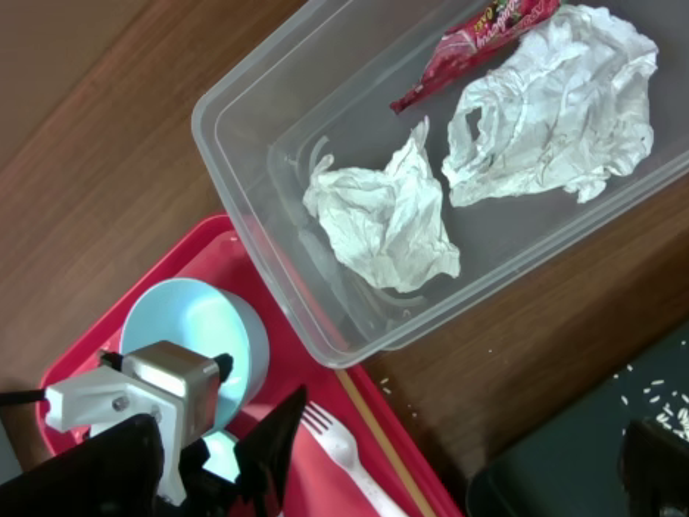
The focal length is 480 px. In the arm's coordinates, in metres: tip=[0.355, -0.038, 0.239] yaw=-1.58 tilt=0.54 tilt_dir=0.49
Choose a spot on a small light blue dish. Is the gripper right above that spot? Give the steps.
Small light blue dish: pixel (186, 314)
Where the gripper would land: (490, 329)
Error right in the image ~ -0.245 m
Error up in the image ~ 0.006 m
Image right, in the arm's axes = (cos(yaw), sin(yaw)) = (cos(-1.58), sin(-1.58)) = (-0.009, -1.000)
Image up, in the arm's axes = (-sin(yaw), cos(yaw)) = (1.000, -0.009)
Move = error right * image right + error up * image up = -0.245 * (-0.009, -1.000) + 0.006 * (1.000, -0.009) = (0.008, 0.245) m
Goal = tip + move = (0.355, -0.038) + (0.008, 0.245) = (0.363, 0.207) m
Distance to move = sqrt(0.008**2 + 0.245**2) = 0.245 m
Lined up (within 0.02 m)? 0.245 >= 0.02, so no
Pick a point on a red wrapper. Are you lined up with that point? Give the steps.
Red wrapper: pixel (471, 37)
Where the gripper would land: (490, 329)
Error right in the image ~ -0.010 m
Error up in the image ~ 0.196 m
Image right, in the arm's axes = (cos(yaw), sin(yaw)) = (cos(-1.58), sin(-1.58)) = (-0.009, -1.000)
Image up, in the arm's axes = (-sin(yaw), cos(yaw)) = (1.000, -0.009)
Move = error right * image right + error up * image up = -0.010 * (-0.009, -1.000) + 0.196 * (1.000, -0.009) = (0.196, 0.008) m
Goal = tip + move = (0.355, -0.038) + (0.196, 0.008) = (0.551, -0.030) m
Distance to move = sqrt(0.196**2 + 0.008**2) = 0.196 m
Lined up (within 0.02 m)? 0.196 >= 0.02, so no
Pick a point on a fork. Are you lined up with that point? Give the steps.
Fork: pixel (330, 433)
Where the gripper would land: (490, 329)
Error right in the image ~ -0.118 m
Error up in the image ~ -0.081 m
Image right, in the arm's axes = (cos(yaw), sin(yaw)) = (cos(-1.58), sin(-1.58)) = (-0.009, -1.000)
Image up, in the arm's axes = (-sin(yaw), cos(yaw)) = (1.000, -0.009)
Move = error right * image right + error up * image up = -0.118 * (-0.009, -1.000) + (-0.081) * (1.000, -0.009) = (-0.080, 0.119) m
Goal = tip + move = (0.355, -0.038) + (-0.080, 0.119) = (0.275, 0.081) m
Distance to move = sqrt((-0.080)**2 + 0.119**2) = 0.143 m
Lined up (within 0.02 m)? 0.143 >= 0.02, so no
